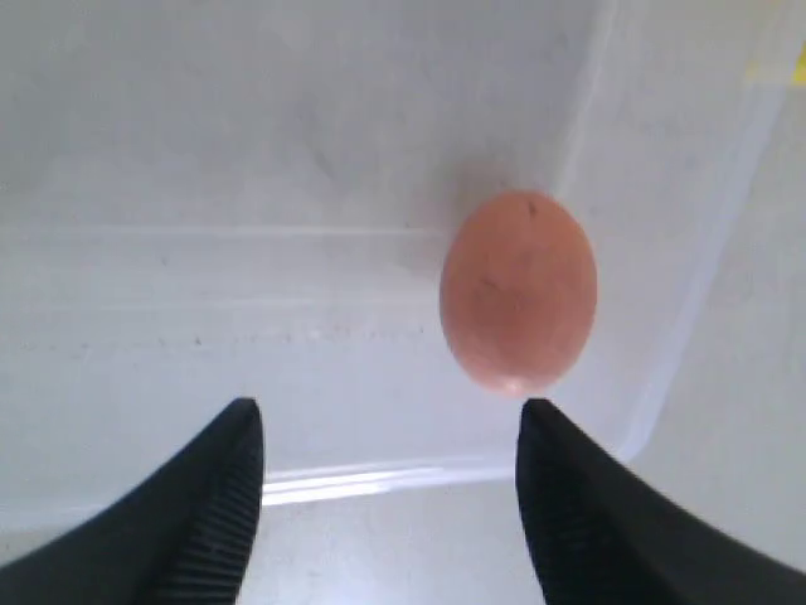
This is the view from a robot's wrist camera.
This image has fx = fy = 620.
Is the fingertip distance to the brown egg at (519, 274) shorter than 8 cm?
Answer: yep
